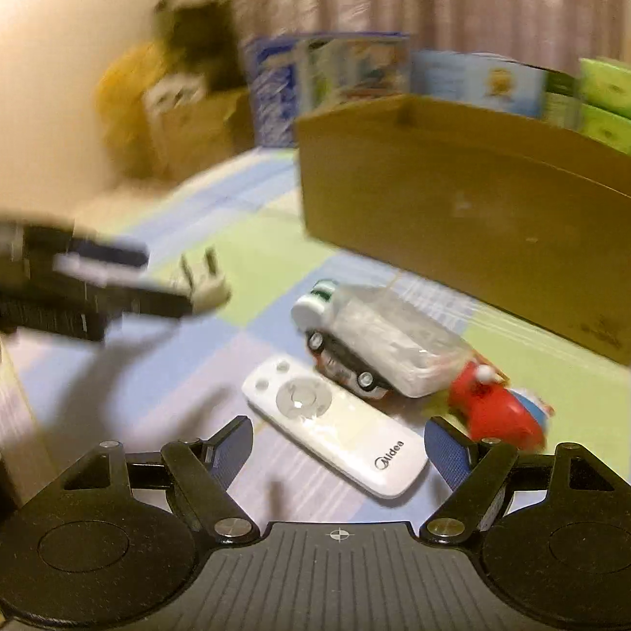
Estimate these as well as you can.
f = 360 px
Prompt: Left or right: which way does the red toy at (494, 410) travel to reach the white remote at (381, 454) in this shot?
Response: left

Prompt: In image coordinates, is the white remote at (381, 454) located right or left of the cardboard box at (527, 215)?
Response: left

Prompt: As seen in the frame, should the cardboard box at (527, 215) be carried up or down to reach the red toy at (494, 410)?
Response: down

Prompt: Say whether the white remote at (381, 454) appears up or down from the cardboard box at (527, 215) in the image.
Response: down

Prompt: Considering only width, is the white remote at (381, 454) narrow enough to pass between fingers opened to 2 cm? Reply YES or NO.
Response: NO

